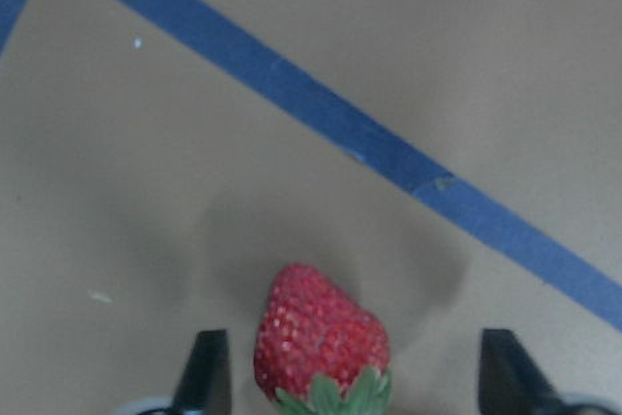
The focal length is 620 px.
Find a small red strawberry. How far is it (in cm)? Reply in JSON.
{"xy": [321, 351], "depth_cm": 14.0}
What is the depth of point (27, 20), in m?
0.13
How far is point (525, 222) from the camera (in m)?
0.15
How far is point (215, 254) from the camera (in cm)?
15.2
